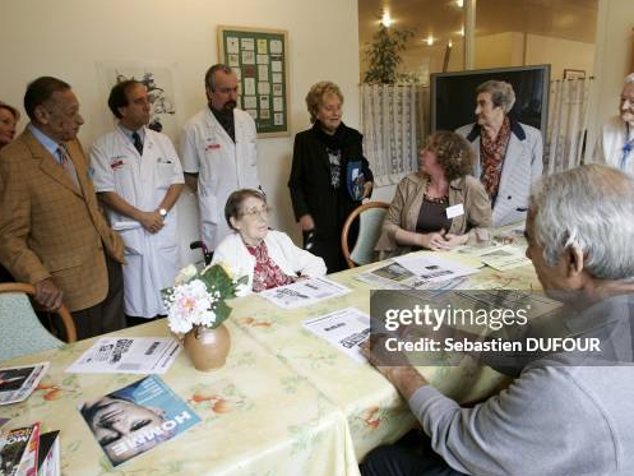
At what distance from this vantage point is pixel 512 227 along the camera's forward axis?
8.47 ft

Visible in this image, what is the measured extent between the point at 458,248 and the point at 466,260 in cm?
21

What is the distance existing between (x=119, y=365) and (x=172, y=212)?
1645 millimetres

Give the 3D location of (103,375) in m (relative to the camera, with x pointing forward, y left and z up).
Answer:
(1.15, 0.56, -0.36)

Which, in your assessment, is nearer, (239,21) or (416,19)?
(239,21)

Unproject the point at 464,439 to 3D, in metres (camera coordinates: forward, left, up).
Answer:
(0.92, -0.30, -0.41)

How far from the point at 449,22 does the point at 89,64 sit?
142 inches

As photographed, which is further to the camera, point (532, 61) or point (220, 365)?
point (532, 61)

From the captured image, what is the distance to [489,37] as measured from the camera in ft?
15.9

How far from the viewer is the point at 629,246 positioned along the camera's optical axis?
2.86 ft

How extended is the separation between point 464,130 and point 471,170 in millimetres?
696

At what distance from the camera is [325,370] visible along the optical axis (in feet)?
3.77

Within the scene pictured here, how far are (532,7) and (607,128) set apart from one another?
2737mm

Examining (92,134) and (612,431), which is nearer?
(612,431)

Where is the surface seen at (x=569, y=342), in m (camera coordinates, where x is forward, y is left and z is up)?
(0.90, -0.50, -0.21)

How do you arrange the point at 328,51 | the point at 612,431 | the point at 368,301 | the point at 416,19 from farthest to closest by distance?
1. the point at 416,19
2. the point at 328,51
3. the point at 368,301
4. the point at 612,431

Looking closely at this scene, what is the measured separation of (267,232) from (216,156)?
3.36 ft

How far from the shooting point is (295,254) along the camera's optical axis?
2.11m

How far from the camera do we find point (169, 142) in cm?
269

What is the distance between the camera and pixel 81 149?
6.97 ft

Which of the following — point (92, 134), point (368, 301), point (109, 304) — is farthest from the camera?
point (92, 134)

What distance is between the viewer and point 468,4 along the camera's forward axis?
15.0ft

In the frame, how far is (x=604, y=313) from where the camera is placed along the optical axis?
89 cm
